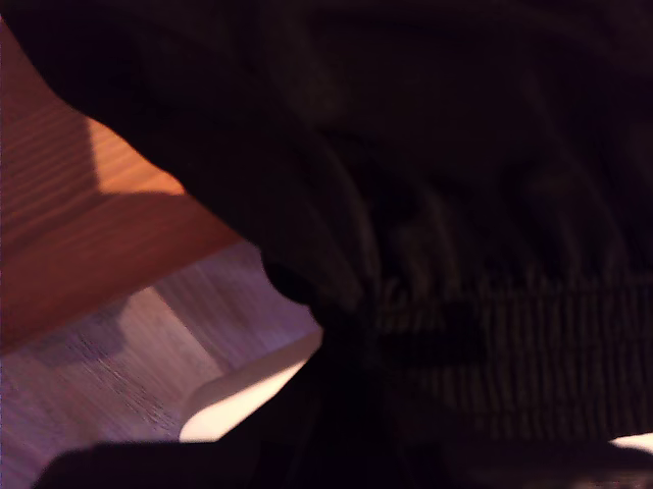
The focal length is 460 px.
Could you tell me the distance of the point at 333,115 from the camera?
195 mm

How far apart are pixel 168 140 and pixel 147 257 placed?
0.202 ft

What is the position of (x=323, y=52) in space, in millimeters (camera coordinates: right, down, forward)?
(-6, -80, 183)

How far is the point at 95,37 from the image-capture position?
17.0 cm

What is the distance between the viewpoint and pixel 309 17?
6.92 inches

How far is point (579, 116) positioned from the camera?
0.21 meters

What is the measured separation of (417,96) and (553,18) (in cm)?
6.2

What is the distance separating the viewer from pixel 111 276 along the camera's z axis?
0.728 ft

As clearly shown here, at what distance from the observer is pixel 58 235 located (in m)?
0.21

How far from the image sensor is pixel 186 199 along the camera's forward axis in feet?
0.68

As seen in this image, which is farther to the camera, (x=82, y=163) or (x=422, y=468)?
(x=82, y=163)

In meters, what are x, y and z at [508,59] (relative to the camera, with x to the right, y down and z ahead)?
(0.072, -0.082, 0.195)

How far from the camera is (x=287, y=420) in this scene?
0.09m

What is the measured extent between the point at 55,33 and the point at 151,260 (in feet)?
0.33

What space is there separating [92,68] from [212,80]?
44 millimetres

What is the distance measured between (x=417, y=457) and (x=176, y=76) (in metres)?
0.17

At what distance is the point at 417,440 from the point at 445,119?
6.29 inches

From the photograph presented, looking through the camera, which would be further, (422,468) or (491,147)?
(491,147)

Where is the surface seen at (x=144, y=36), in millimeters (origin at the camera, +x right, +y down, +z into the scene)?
(-71, -81, 171)

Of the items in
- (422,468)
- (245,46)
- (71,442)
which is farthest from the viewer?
(71,442)

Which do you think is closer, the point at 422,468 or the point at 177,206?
the point at 422,468

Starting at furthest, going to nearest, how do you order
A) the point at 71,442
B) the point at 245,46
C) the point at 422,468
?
the point at 71,442 → the point at 245,46 → the point at 422,468

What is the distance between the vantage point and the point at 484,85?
0.652 ft
